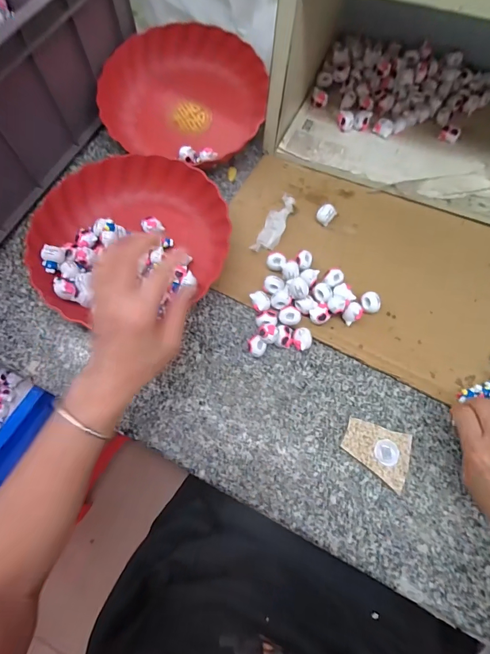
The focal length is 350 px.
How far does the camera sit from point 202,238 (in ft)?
1.50

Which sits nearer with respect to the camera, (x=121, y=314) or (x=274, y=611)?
(x=121, y=314)

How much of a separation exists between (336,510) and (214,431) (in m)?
0.15

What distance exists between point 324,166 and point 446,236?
0.20 m

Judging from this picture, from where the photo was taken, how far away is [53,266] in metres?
0.43

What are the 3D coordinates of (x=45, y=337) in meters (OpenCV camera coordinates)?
(-0.246, 0.012, 0.427)

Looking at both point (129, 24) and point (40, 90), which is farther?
point (129, 24)

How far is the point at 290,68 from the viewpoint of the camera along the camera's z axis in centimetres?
41.7

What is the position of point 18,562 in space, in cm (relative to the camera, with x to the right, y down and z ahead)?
(-18.0, 18.8, 27.6)

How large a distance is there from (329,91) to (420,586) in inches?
26.73

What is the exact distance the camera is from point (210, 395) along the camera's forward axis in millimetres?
404

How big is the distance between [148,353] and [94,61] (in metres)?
0.45

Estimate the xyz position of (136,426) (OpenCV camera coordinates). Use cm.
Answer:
(-12.3, 11.2, 39.0)

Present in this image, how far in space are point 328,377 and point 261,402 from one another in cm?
8.4

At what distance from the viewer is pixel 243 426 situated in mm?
391

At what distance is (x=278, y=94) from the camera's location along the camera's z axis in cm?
44.0

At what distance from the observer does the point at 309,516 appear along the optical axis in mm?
359

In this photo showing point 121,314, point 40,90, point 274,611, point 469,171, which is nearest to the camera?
point 121,314

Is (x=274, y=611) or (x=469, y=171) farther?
(x=469, y=171)

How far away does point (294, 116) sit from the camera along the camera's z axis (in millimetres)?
537

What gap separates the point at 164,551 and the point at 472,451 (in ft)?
1.21

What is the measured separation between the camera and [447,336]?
42.8 cm

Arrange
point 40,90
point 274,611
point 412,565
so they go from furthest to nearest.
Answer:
point 40,90
point 274,611
point 412,565
